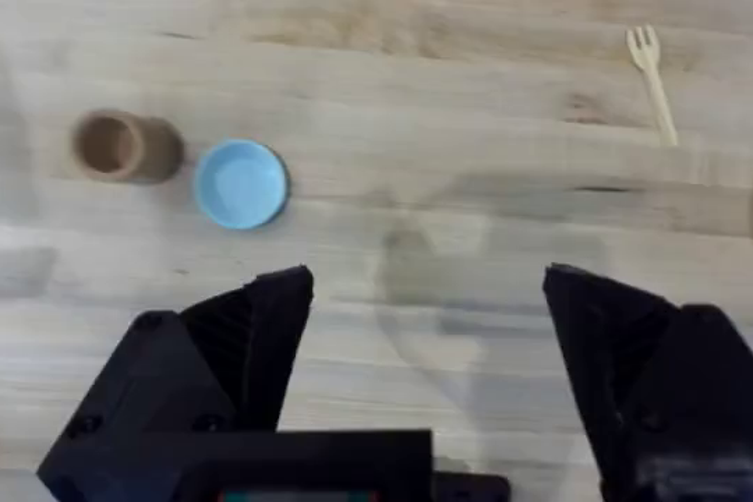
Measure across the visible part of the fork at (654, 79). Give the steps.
Real size ~ 11.3 cm
Opposite edges: (637, 27), (677, 146)
Apparent size = sqrt((677 - 637)**2 + (146 - 27)**2) = 126 px
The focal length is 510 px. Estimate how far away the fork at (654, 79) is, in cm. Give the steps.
Distance from the camera = focal length * real size / apparent size = 510 * 11.3 / 126 = 45.7 cm
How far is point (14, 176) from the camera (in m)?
0.454
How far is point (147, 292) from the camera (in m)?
0.462
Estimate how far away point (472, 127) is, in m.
0.461
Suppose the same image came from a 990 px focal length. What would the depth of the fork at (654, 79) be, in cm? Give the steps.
Distance from the camera = focal length * real size / apparent size = 990 * 11.3 / 126 = 88.8 cm
